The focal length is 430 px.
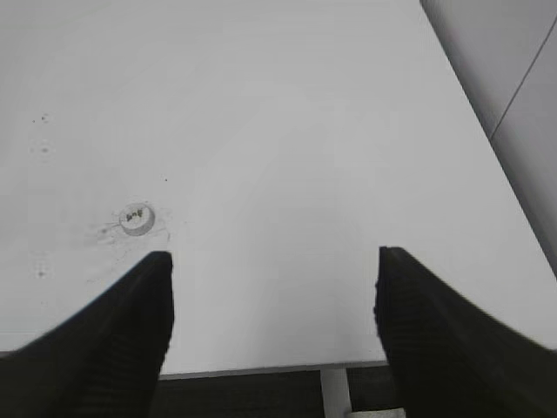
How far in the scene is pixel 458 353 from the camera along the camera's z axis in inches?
2.85

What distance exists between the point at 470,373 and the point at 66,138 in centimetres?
48.5

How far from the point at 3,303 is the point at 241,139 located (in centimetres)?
26.6

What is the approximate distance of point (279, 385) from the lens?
3.605 feet

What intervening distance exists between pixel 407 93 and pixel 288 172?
191 millimetres

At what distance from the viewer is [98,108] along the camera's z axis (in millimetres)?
494

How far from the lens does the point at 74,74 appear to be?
0.527m

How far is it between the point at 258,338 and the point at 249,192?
0.474 feet

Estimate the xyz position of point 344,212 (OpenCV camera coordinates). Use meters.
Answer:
(0.062, 0.018, 0.418)

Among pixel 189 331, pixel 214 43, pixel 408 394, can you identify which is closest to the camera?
pixel 408 394

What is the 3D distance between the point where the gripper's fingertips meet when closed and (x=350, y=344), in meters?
0.250

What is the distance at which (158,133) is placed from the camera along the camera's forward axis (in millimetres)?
474

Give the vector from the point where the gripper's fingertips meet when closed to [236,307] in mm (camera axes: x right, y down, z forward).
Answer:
(-36, 71, 240)

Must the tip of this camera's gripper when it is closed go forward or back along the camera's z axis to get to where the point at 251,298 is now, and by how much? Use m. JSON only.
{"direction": "forward", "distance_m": 0.245}

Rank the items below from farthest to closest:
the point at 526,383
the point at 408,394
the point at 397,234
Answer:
1. the point at 397,234
2. the point at 408,394
3. the point at 526,383

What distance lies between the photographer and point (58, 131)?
47.3cm

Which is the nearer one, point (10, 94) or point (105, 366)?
point (105, 366)

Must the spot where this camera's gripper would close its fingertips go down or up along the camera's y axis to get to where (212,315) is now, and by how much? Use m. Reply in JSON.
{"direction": "down", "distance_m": 0.076}

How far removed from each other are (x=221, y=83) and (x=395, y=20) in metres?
0.271

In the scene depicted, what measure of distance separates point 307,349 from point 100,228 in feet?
0.722

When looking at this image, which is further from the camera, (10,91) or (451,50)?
(451,50)

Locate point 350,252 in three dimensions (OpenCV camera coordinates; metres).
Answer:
(0.064, 0.055, 0.392)

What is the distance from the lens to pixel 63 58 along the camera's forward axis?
54.4 centimetres

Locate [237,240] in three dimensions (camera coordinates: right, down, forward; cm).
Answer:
(-4.1, 4.4, 39.7)

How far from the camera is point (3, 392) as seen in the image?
0.200 feet

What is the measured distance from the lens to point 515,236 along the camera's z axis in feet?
1.329

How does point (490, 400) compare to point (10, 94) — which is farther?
point (10, 94)
